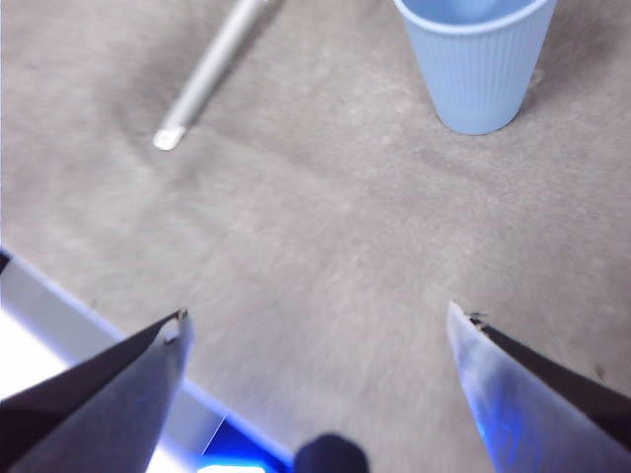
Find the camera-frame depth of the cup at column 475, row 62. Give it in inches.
Roughly 8.7 in
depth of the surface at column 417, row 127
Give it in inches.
Roughly 12.6 in
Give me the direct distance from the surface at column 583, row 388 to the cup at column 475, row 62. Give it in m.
Roughly 0.193 m
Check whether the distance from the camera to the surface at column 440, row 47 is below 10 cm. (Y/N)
N
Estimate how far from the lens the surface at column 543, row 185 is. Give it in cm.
Roughly 27.8 cm
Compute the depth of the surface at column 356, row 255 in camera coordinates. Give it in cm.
Roughly 30.1 cm
